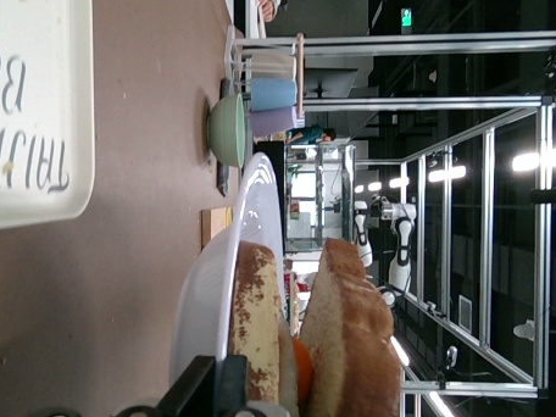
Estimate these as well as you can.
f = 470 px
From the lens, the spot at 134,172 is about 42 cm away.
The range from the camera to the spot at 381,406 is 16 cm.
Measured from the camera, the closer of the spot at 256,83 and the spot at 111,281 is the spot at 111,281.
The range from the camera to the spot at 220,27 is 100 cm.
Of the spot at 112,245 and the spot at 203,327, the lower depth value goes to the spot at 203,327.
